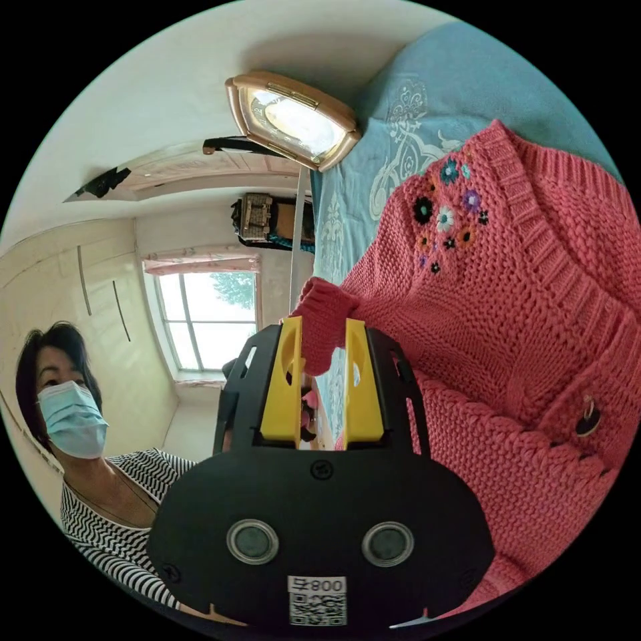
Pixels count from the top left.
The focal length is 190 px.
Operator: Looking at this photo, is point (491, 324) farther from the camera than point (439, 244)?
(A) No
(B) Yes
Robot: A
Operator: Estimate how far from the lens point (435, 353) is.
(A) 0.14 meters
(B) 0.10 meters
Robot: A
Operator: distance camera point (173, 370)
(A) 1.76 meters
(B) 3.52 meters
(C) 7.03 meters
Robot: B
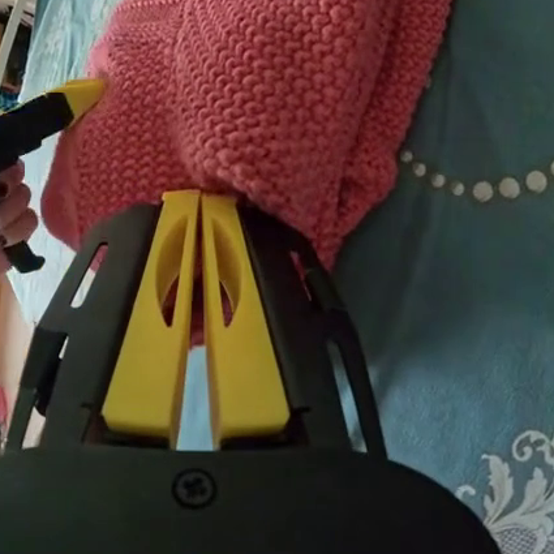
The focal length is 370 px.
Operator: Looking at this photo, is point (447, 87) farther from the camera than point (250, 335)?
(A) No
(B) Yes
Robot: B
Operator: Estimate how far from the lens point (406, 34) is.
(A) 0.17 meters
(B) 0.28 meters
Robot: A
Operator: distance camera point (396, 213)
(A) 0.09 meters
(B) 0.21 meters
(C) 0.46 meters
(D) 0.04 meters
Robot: B
